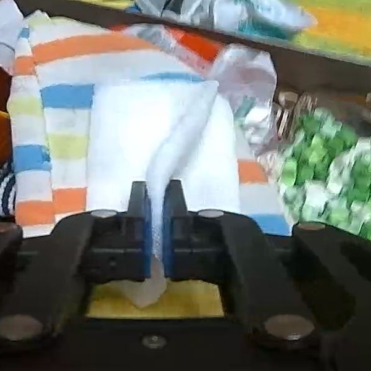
### Can you tell if the spot at column 237, row 264 is more than 21cm away from the camera?
No.

### How much distance separates the camera from the spot at column 209, row 231? In cm, please.
Roughly 11.0cm.

### Next, the distance between the spot at column 108, row 250 and the spot at column 237, row 264. In cm, please.
Roughly 3.0cm.

### What's the camera depth reading for the spot at column 255, row 293? In cm, please.
Roughly 7.3cm.

### Tell me if the spot at column 271, row 283 is beyond 17cm from the camera.
No.

